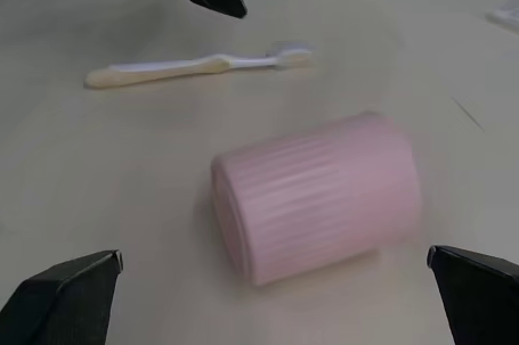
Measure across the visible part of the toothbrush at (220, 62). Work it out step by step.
Physical size: about 17.9 cm
Endpoints: (87, 77), (312, 53)
Size in pixels = sqrt((312 - 87)^2 + (77 - 53)^2) = 226 px
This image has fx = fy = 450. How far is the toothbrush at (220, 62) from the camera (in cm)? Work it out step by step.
Depth = focal length * physical size / size in pixels = 450 * 17.9 / 226 = 35.6 cm
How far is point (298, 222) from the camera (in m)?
0.214
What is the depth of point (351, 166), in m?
0.221
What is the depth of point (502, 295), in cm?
7.4
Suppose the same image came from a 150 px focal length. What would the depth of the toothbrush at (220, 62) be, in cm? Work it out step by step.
Depth = focal length * physical size / size in pixels = 150 * 17.9 / 226 = 11.9 cm
